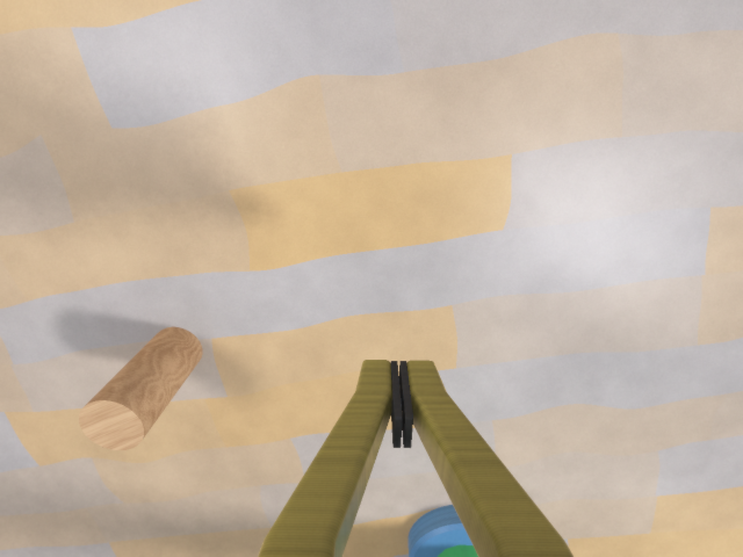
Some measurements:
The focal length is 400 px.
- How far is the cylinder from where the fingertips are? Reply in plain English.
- About 16.0 cm from the cylinder.
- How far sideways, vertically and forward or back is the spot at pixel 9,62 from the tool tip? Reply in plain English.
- Head 20.4 cm to the left, 10.6 cm up and 12.8 cm forward.
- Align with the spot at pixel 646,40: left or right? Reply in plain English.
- Right, that's it.
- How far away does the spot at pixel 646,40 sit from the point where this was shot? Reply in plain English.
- Around 20.4 cm.
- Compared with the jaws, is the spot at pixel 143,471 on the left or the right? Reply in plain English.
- The answer is left.
